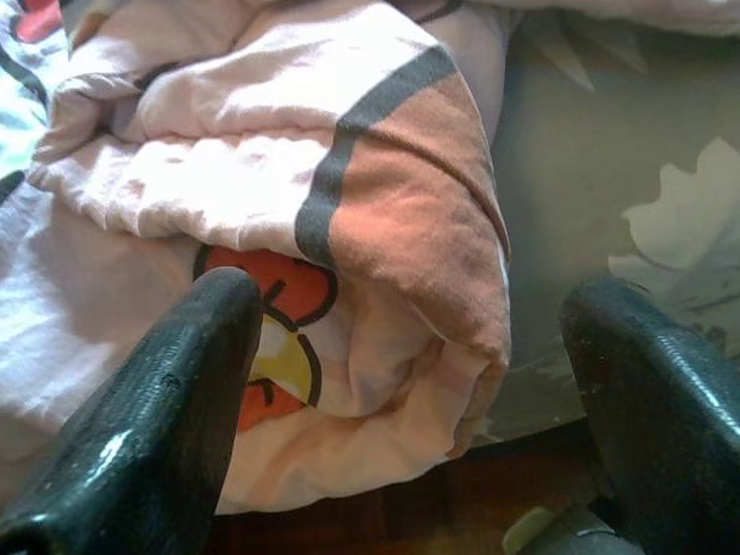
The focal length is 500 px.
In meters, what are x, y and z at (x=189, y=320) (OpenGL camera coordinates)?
(-0.028, -0.007, -0.076)

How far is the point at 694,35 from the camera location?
18.0 cm

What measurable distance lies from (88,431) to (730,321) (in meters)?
0.262

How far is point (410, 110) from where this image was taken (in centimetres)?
14.4

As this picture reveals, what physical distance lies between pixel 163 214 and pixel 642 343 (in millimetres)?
154

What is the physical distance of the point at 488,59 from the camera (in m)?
0.170

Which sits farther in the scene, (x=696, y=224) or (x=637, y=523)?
(x=696, y=224)

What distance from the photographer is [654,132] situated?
0.596 feet

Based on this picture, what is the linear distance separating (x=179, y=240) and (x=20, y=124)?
151 millimetres

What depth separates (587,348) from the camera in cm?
9.0

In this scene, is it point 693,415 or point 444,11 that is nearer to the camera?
point 693,415

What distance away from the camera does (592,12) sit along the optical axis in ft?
0.528

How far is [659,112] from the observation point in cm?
18.1

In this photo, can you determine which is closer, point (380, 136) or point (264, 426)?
point (380, 136)

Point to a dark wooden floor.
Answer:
(387,533)

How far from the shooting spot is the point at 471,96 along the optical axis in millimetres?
152

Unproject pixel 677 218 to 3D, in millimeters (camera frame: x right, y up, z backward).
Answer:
(118, 23, -183)
